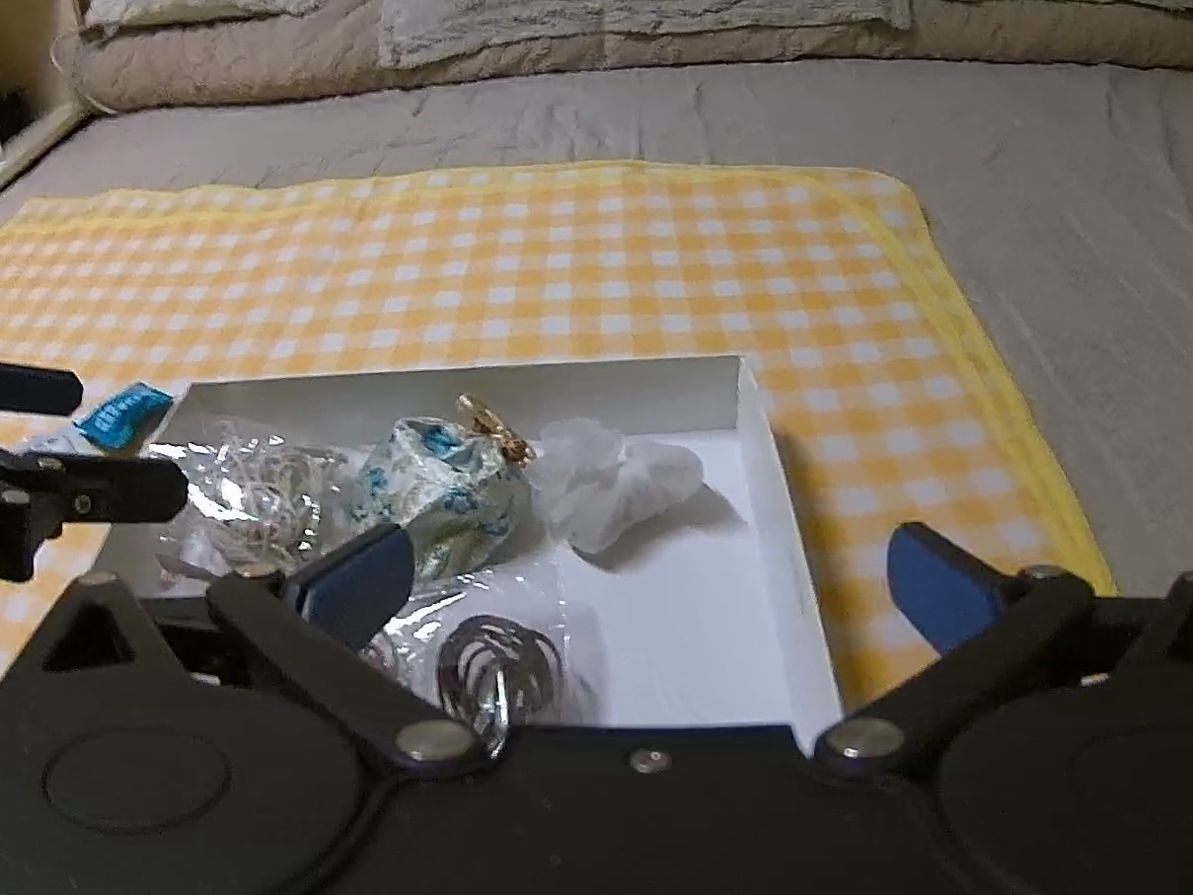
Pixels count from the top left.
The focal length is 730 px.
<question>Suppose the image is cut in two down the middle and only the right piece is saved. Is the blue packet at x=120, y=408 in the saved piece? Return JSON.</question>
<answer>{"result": "no"}</answer>
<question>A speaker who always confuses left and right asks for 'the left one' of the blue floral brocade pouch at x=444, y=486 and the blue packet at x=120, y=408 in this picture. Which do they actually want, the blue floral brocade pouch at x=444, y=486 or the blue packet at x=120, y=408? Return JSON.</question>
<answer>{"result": "the blue floral brocade pouch"}</answer>
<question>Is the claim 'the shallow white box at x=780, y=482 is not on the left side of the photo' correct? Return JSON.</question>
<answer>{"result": "yes"}</answer>
